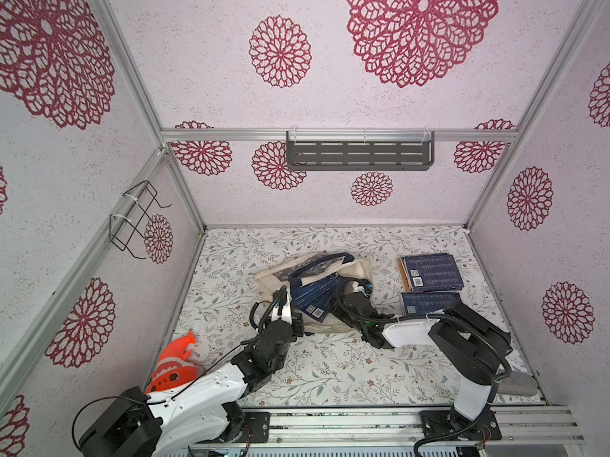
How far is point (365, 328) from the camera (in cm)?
73.1
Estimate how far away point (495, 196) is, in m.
1.115
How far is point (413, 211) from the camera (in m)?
1.244
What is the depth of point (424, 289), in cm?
98.7
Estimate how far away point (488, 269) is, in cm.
115.6
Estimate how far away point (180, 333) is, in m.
0.926
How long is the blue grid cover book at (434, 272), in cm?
18.9
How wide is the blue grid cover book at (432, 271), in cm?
13.4
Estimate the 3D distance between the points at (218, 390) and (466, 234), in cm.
113.5
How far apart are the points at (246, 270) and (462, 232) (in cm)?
92.4
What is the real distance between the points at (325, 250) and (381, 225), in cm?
28.4
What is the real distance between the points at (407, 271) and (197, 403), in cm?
76.6
